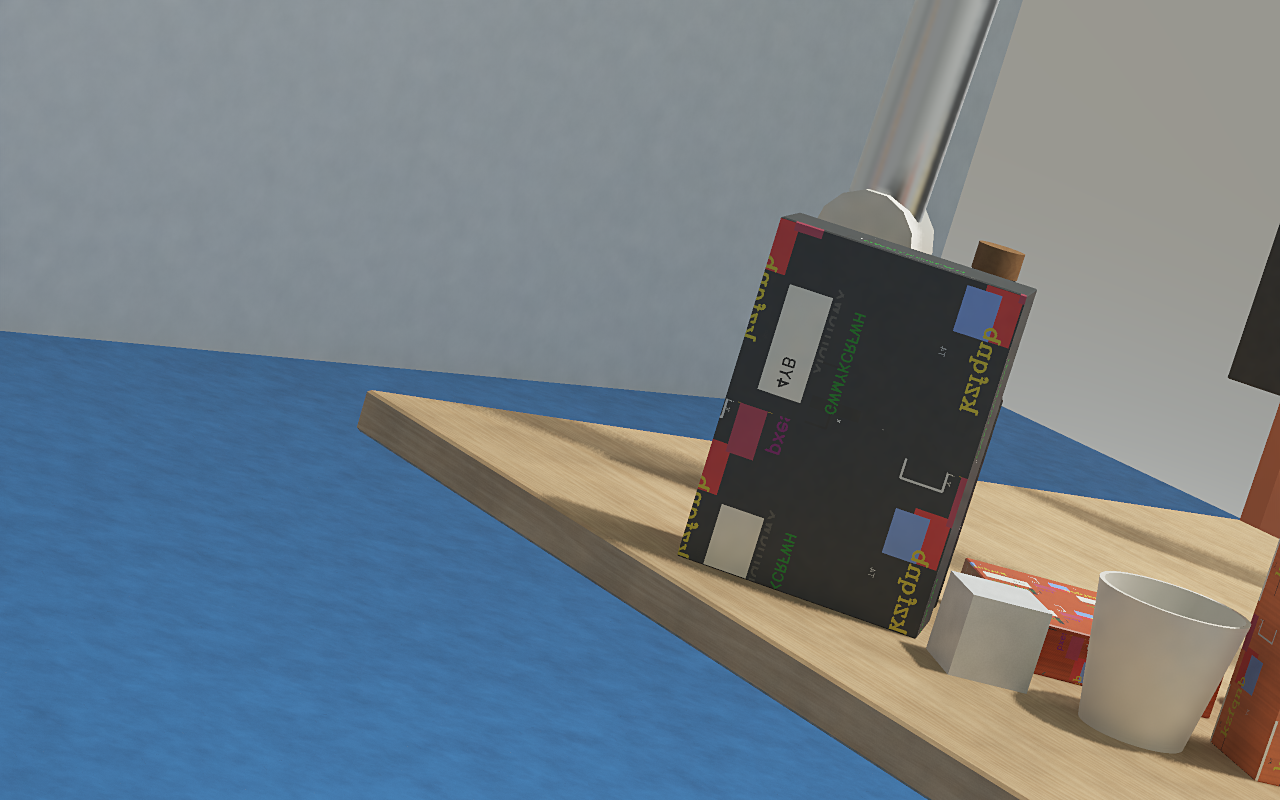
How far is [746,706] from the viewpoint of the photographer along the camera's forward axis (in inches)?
165.79

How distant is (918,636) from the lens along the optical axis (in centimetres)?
174.0

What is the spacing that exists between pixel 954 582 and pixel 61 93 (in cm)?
368.7

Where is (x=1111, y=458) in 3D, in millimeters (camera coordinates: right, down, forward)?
(1258, 156, 7676)

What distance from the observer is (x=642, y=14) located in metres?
6.14

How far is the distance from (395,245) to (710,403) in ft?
3.62

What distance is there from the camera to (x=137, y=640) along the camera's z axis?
366.5 cm

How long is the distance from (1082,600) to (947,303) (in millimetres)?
243

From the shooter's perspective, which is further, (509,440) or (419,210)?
(419,210)

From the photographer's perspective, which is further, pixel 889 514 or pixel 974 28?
pixel 974 28

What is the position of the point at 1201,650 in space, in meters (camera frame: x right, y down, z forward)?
(0.315, 0.140, 1.613)

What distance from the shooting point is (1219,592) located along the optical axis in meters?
2.18

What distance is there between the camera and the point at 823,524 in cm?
173.6

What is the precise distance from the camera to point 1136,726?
5.344ft

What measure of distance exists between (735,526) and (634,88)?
14.801 ft

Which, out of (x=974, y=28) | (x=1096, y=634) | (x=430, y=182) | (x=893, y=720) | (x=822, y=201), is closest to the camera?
(x=893, y=720)

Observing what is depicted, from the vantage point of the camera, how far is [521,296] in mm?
6158
